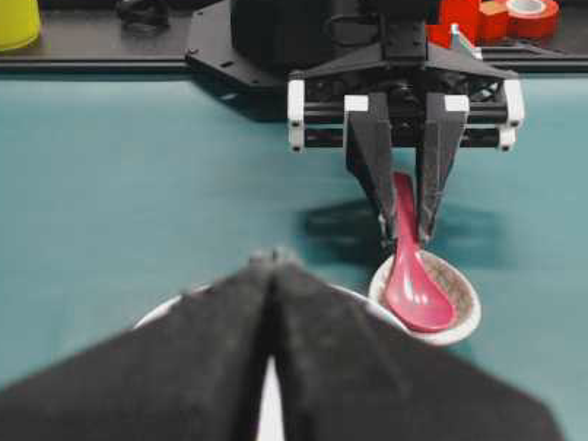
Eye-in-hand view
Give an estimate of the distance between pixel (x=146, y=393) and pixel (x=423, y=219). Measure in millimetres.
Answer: 475 millimetres
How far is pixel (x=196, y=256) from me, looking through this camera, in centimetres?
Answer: 59 centimetres
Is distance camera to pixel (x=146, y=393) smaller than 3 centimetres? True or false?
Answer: false
